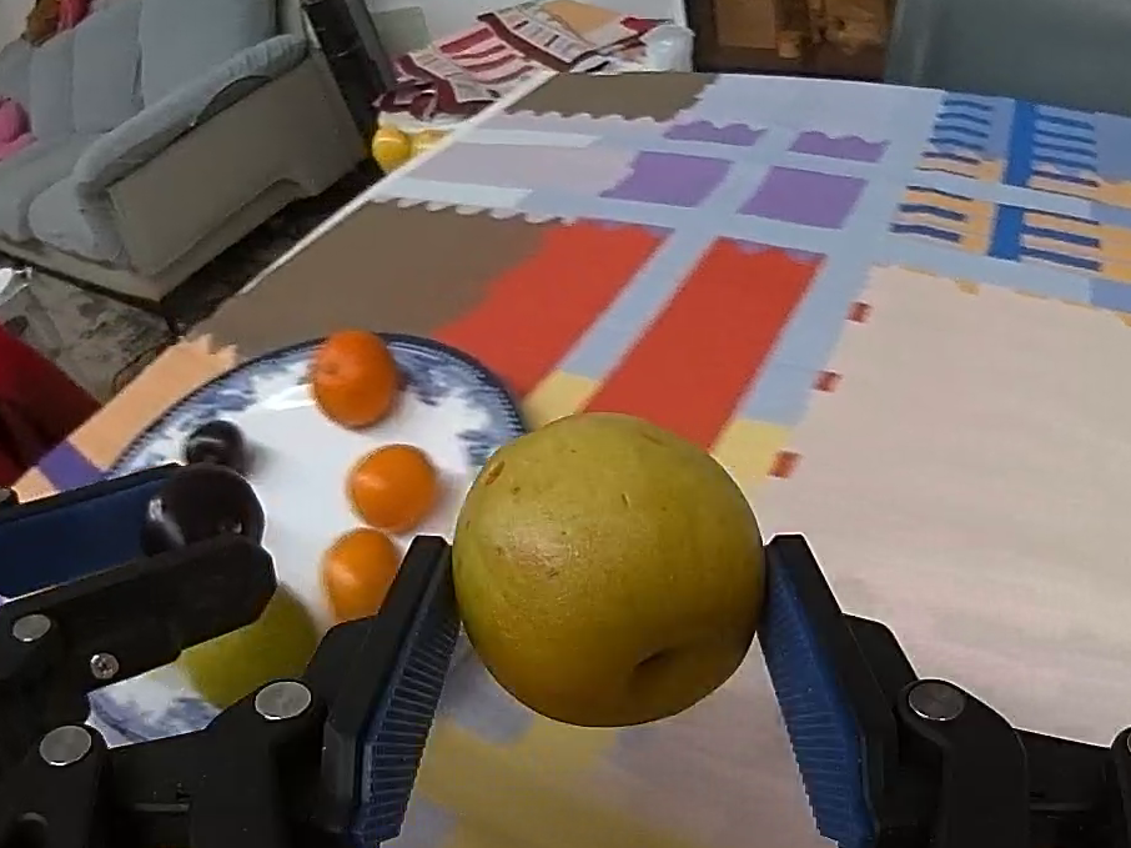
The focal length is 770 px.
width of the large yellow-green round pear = 45mm
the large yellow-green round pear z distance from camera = 100mm
